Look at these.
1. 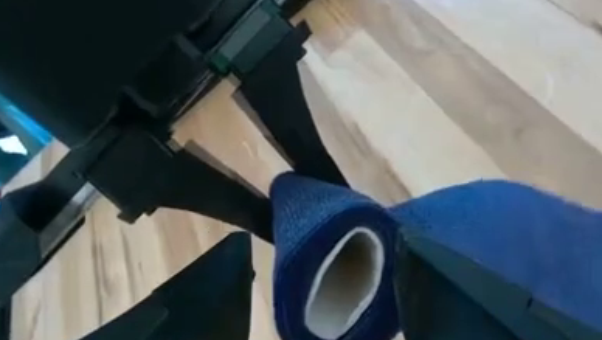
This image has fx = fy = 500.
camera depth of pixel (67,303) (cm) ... 49.5
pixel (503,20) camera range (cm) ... 34.9
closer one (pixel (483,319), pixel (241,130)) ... pixel (483,319)
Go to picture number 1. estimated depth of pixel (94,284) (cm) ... 48.1
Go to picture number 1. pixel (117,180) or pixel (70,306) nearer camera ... pixel (117,180)
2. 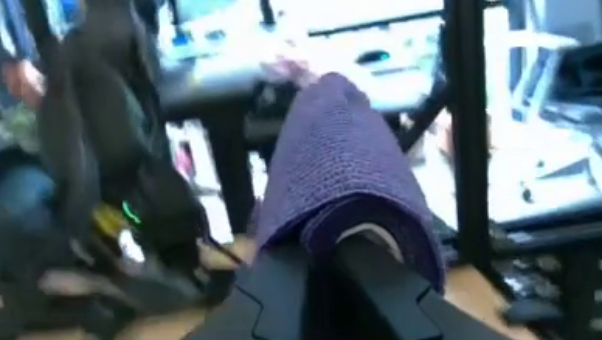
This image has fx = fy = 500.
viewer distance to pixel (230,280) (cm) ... 62.3
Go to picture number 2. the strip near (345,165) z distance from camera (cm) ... 10.5
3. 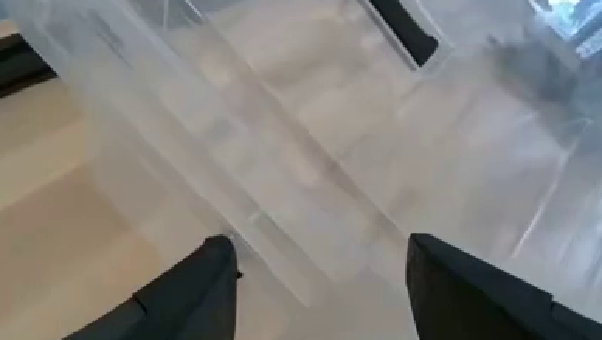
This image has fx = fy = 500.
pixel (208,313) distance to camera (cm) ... 7.6
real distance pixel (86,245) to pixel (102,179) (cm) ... 3.8
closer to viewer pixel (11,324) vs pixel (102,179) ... pixel (11,324)
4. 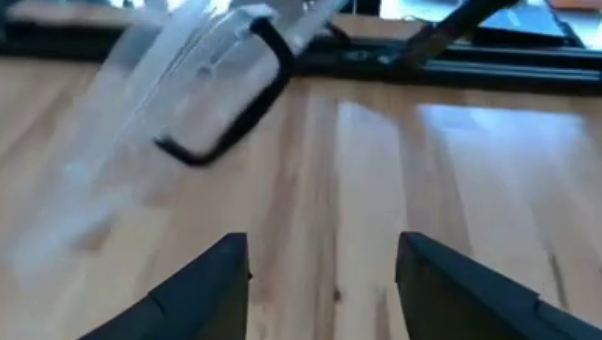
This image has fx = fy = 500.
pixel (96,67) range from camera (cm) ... 56.4
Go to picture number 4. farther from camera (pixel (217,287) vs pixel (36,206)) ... pixel (36,206)
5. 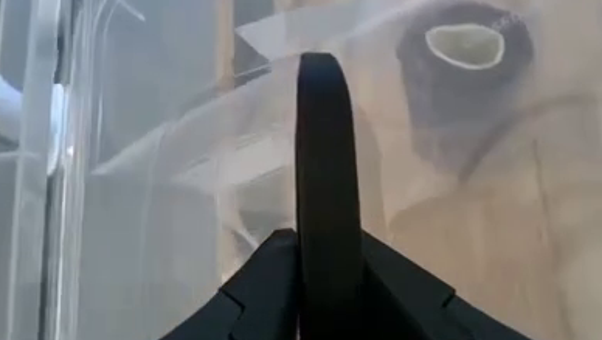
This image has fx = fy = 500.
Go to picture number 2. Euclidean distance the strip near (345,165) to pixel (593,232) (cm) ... 62.6
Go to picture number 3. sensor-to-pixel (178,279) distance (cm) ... 7.9
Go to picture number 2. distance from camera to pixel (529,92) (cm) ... 239.1
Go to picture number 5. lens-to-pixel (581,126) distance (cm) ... 25.5
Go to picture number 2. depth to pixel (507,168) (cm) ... 247.9
